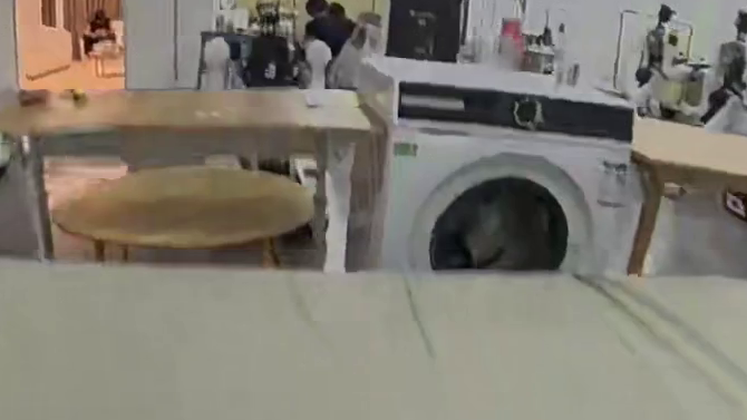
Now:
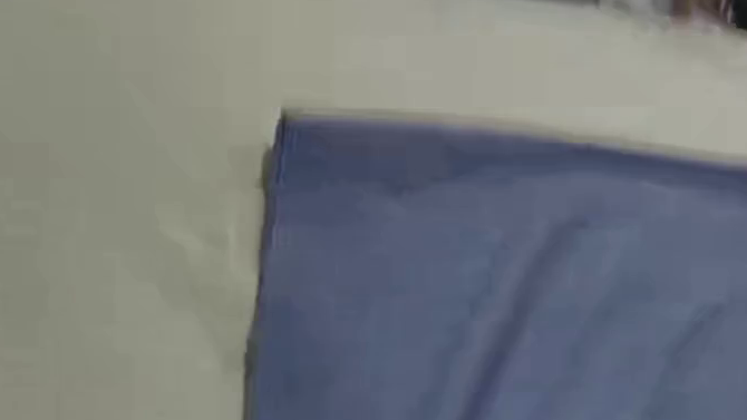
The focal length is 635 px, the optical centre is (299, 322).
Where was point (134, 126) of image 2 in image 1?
out of view
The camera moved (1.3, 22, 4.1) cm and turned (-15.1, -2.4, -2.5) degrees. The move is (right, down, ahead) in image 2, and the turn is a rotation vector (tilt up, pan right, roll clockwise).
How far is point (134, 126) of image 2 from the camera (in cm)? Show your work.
Same point in image 1: out of view, so can't triangulate
Depth by eye ≈ 42.4 cm
